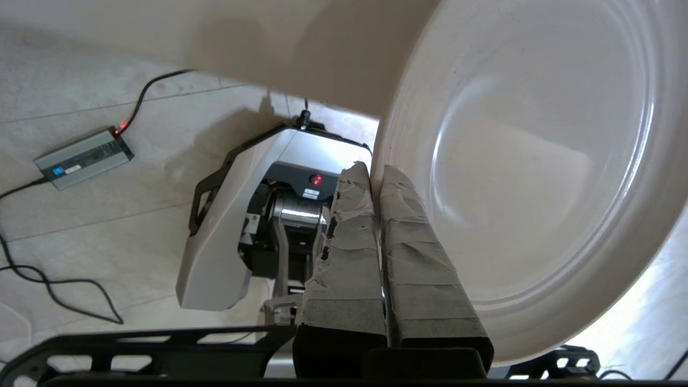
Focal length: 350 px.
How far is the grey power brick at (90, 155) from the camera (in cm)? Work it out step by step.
Actual span ≈ 22.6 cm
Endpoints: (45, 176), (124, 141)
Span in pixels = √((124 - 45)² + (176 - 141)²) = 86 px
Distance from the camera = focal length · actual span / span in pixels = 350 · 22.6 / 86 = 92.0 cm
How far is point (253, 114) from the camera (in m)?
1.068
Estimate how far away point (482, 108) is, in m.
0.155
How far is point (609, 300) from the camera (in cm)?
18.0
